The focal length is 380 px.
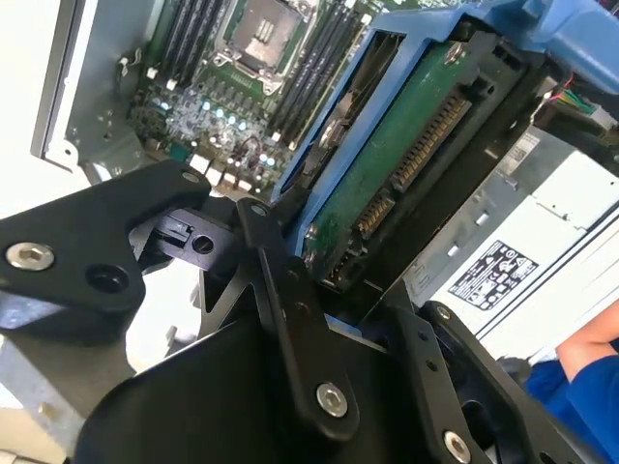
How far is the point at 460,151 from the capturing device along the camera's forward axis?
9.4 centimetres

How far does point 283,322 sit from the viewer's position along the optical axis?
0.077 meters

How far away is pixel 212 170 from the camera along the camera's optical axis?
0.420m

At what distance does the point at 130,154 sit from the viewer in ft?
1.165

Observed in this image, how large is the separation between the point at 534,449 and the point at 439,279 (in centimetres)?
28.0

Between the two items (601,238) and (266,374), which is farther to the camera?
(601,238)

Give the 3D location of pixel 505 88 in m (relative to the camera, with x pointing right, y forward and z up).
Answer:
(0.046, 0.088, 0.033)

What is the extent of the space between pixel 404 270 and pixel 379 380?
0.109ft

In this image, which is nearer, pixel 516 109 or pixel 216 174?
pixel 516 109

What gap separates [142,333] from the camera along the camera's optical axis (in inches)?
24.15

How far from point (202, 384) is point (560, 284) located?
63.2 centimetres

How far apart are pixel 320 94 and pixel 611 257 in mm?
473

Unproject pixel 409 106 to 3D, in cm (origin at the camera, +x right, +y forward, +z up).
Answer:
(2.8, 10.4, 3.4)

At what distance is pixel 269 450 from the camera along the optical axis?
6.1 centimetres

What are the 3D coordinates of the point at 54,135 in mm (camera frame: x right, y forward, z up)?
(-188, 281, 70)

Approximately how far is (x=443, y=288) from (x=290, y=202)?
24.9cm

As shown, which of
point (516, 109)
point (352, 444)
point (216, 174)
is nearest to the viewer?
point (352, 444)

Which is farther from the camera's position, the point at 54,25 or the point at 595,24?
the point at 54,25

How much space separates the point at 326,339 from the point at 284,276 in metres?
0.019

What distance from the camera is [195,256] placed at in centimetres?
10.8

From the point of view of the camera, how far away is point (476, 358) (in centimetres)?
10.6

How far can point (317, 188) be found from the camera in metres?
0.138

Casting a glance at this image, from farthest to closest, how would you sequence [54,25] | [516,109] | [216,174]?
[216,174], [54,25], [516,109]
